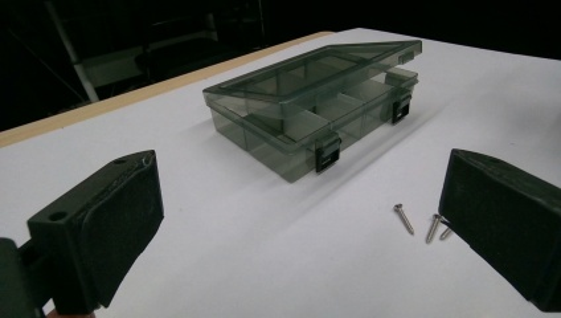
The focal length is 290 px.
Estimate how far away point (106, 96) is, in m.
1.62
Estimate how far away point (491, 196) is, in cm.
7.3
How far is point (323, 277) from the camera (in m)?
0.17
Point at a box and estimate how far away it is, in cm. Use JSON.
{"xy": [297, 109], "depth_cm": 20.6}
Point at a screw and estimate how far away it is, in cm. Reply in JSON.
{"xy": [398, 206], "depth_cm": 21.1}
